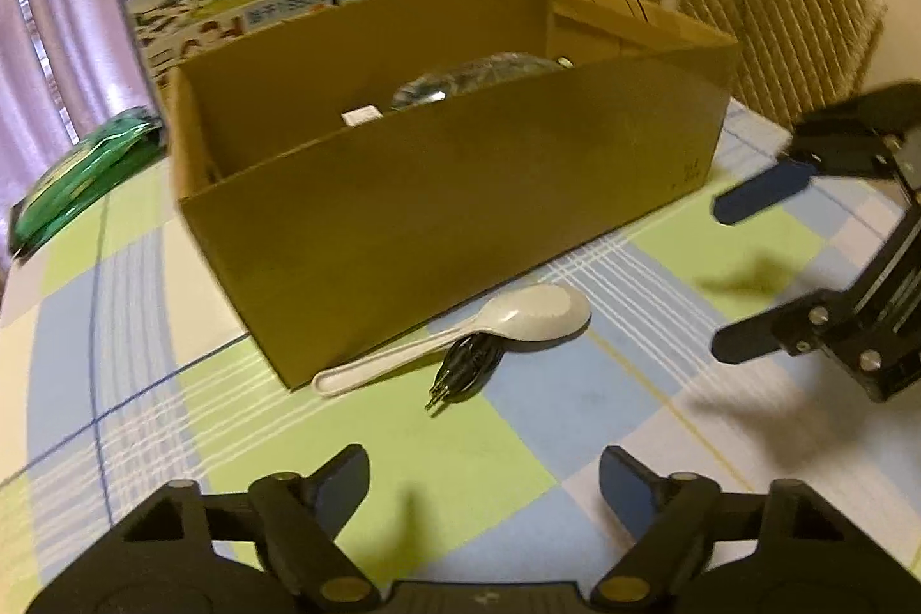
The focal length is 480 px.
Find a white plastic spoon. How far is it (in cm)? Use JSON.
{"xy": [544, 310], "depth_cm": 24.3}
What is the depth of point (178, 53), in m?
0.345
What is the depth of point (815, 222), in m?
0.321
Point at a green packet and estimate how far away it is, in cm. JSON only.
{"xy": [125, 145], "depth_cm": 36.3}
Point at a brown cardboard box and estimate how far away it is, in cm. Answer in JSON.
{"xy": [334, 235], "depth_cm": 18.7}
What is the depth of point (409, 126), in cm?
16.8
